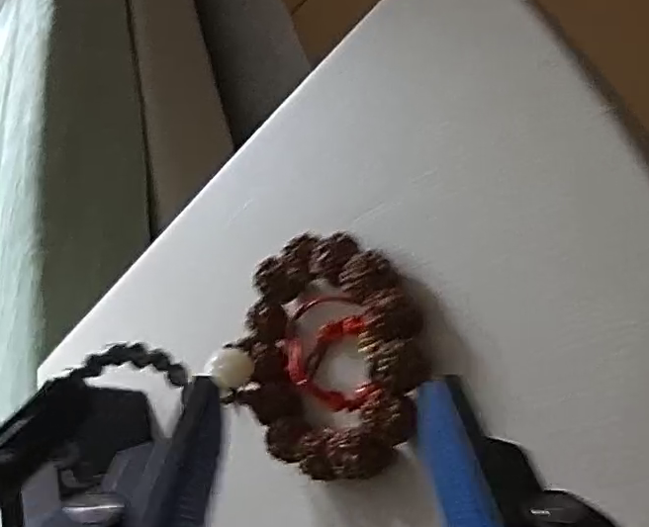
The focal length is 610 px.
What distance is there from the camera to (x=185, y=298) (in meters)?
0.305

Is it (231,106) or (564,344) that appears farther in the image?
(231,106)

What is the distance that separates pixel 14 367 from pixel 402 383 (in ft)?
1.461

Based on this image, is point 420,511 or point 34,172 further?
point 34,172

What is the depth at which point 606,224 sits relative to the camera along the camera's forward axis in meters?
0.154

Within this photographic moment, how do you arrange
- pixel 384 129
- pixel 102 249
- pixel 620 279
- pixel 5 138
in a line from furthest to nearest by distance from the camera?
1. pixel 5 138
2. pixel 102 249
3. pixel 384 129
4. pixel 620 279

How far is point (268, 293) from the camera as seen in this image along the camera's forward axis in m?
0.236

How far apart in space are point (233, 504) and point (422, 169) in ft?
0.524

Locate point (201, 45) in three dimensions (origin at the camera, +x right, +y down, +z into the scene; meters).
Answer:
(-0.225, -0.397, 1.053)

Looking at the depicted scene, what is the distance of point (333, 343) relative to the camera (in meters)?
0.224

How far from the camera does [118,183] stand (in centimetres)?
69.0

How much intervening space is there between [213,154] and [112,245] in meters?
0.287

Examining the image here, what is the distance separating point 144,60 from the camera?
89.0 centimetres

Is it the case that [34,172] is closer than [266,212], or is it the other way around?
[266,212]

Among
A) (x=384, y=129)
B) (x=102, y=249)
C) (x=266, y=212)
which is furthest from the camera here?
(x=102, y=249)

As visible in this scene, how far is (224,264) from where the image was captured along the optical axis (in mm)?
287

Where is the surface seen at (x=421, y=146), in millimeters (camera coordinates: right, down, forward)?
(34, -41, 210)

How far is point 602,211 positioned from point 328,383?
11.5 centimetres

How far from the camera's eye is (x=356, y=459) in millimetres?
186

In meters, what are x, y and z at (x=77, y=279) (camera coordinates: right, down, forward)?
(-0.241, 0.017, 0.564)

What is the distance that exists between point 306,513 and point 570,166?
153 millimetres

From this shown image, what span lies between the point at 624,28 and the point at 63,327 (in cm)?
66.3

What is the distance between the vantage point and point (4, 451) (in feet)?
0.564
